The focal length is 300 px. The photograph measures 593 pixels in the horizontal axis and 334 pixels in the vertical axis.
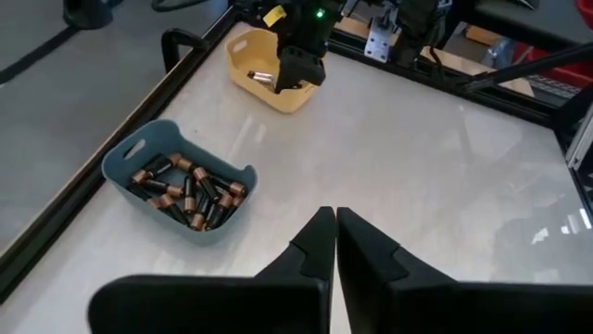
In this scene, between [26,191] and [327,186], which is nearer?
[327,186]

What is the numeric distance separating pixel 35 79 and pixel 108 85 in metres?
0.345

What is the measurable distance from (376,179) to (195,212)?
267 mm

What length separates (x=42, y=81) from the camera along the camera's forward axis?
1.549m

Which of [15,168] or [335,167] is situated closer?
[335,167]

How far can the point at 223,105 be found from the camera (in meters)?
0.486

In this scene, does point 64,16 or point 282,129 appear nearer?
point 282,129

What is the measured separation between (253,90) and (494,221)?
1.432ft

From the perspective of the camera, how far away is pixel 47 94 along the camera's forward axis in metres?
1.509

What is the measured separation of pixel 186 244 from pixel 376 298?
0.325m

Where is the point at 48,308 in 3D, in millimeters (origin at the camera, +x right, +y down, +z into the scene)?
(-240, 132, 284)

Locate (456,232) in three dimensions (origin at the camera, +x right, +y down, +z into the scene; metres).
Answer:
(0.228, 0.090, 0.433)

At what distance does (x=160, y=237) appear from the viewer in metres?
0.345

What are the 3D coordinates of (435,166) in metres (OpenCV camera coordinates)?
(0.230, -0.006, 0.504)

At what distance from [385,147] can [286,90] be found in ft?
0.623

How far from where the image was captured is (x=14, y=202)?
46.01 inches

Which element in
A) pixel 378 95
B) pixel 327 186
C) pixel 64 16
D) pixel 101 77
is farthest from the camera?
pixel 64 16

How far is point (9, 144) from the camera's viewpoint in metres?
1.312

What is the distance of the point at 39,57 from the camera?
1640 millimetres

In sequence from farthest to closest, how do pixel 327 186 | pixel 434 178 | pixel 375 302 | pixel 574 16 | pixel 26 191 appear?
1. pixel 26 191
2. pixel 574 16
3. pixel 434 178
4. pixel 327 186
5. pixel 375 302

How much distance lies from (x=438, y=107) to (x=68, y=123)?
5.343 ft

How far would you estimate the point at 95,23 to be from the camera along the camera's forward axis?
1.896 metres

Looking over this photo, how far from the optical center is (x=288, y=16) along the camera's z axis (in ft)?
1.163
